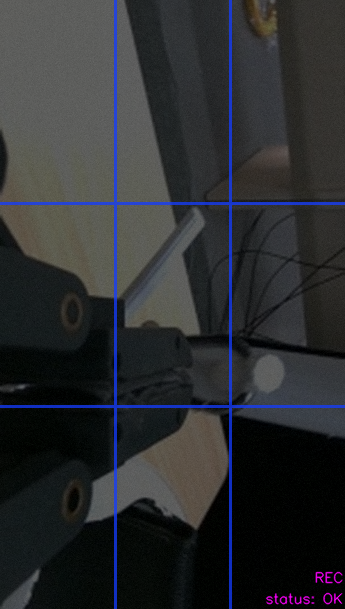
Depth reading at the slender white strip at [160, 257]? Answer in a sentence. The slender white strip at [160, 257] lies at roughly 0.5 feet from the camera.
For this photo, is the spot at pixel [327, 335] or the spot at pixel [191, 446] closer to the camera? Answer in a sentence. Out of the spot at pixel [327, 335] and the spot at pixel [191, 446], closest to the camera is the spot at pixel [191, 446].
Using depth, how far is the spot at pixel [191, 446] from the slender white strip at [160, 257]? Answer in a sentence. The distance from the spot at pixel [191, 446] to the slender white strip at [160, 257] is 1.3 feet.
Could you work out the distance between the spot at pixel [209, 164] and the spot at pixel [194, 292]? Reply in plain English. Straight-line distance, the spot at pixel [209, 164] to the spot at pixel [194, 292]: 1.6 feet.
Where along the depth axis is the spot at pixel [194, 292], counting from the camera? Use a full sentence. The camera's distance to the spot at pixel [194, 292] comes out to 5.9 feet.
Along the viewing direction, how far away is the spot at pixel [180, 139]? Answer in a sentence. From the lens, the spot at pixel [180, 139] is about 5.5 feet away.
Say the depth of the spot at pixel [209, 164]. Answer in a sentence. The spot at pixel [209, 164] appears at a camera distance of 6.2 feet.
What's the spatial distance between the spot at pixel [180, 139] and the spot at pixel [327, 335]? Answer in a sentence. Going straight from the spot at pixel [180, 139] to the spot at pixel [327, 335] covers 2.9 feet.
